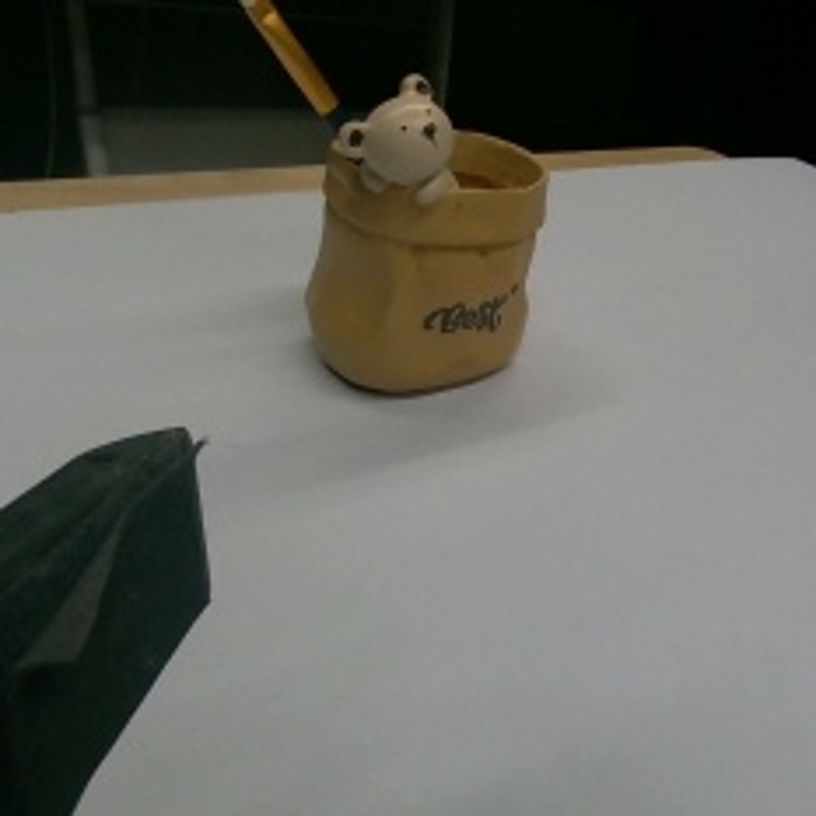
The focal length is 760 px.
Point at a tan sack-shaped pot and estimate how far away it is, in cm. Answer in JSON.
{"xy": [418, 306], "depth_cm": 25.6}
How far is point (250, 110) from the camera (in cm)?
164.1
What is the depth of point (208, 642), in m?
0.18
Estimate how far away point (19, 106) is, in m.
1.46
